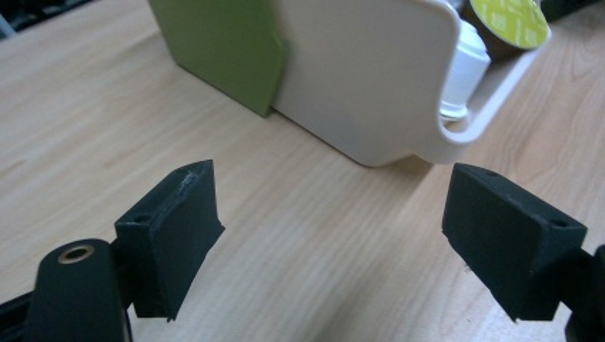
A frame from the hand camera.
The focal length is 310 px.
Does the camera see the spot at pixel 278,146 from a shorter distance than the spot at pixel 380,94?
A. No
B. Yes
A.
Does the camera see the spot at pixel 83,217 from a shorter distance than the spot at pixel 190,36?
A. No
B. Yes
B.
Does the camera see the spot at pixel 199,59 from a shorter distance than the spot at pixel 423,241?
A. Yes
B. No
B.
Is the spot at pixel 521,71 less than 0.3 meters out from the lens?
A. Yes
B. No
A.
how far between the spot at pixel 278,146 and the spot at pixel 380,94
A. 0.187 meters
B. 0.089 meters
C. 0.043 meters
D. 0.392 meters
B.
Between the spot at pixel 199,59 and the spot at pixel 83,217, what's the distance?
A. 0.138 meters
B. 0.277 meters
A.
